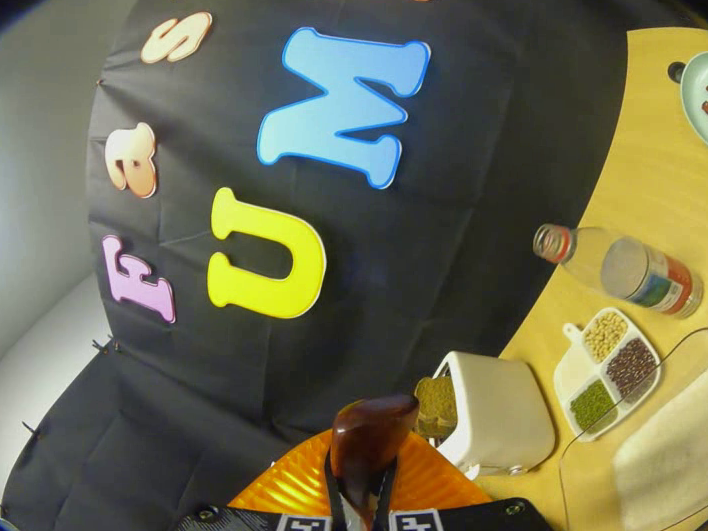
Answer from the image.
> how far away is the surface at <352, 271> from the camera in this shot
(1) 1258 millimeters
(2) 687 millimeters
2
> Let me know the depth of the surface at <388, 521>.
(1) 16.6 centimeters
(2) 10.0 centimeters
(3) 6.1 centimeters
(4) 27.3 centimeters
3
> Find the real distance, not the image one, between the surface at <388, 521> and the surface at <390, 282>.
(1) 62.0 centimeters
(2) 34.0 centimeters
1
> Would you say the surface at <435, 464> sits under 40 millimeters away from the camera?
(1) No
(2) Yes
1
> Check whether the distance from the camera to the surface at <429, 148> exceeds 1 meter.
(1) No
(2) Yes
1
